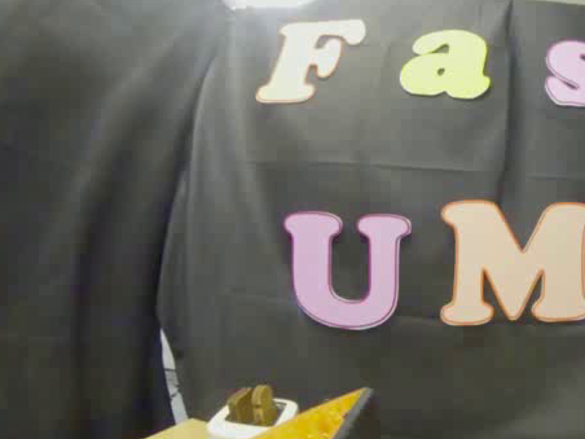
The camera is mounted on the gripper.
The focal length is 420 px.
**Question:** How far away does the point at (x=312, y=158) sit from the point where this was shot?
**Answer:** roughly 1.087 m

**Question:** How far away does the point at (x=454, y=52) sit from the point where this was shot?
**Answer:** roughly 1.022 m

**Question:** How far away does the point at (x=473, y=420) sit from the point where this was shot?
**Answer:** roughly 0.811 m

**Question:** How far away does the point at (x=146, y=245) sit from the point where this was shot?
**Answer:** roughly 1.129 m

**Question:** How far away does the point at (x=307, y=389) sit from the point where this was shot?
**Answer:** roughly 0.974 m

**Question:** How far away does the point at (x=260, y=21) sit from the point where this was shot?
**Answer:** roughly 1.291 m

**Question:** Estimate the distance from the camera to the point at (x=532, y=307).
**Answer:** roughly 0.807 m

